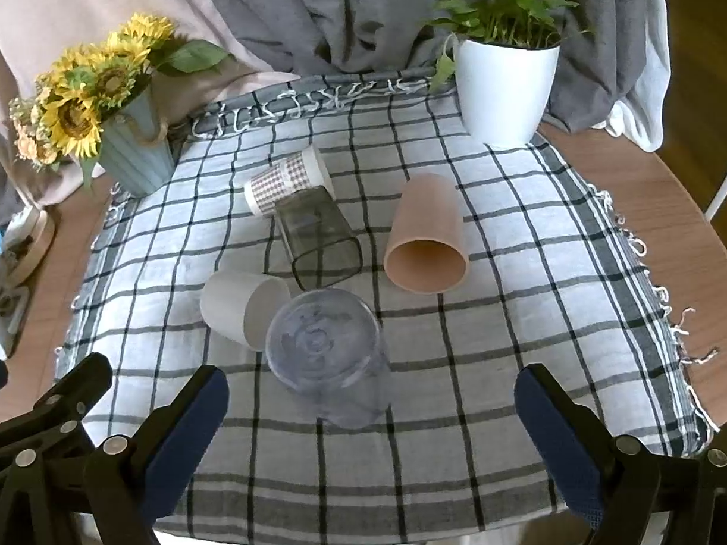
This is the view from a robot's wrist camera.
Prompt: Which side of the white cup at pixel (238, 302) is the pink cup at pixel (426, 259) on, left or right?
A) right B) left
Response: A

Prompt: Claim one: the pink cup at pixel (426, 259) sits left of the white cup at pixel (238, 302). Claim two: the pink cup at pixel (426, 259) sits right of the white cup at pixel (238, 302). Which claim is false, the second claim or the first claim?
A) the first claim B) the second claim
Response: A

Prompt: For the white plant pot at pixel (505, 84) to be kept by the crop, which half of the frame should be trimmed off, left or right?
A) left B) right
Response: A

